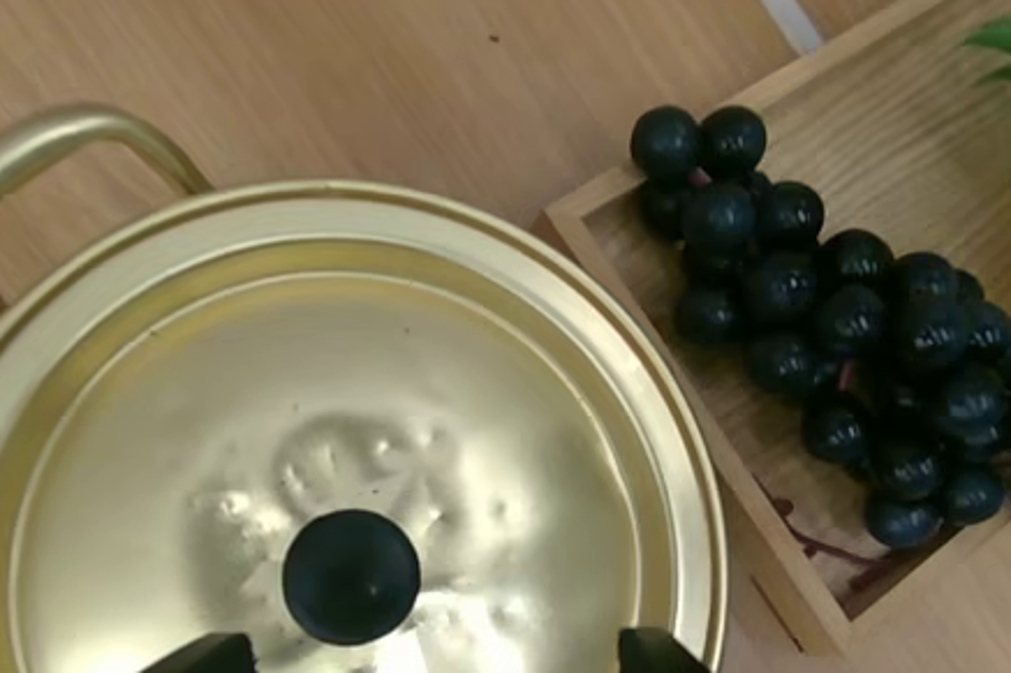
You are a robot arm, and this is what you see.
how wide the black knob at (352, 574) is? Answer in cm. 2.7 centimeters
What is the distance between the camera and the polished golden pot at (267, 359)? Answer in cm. 19.2 centimeters
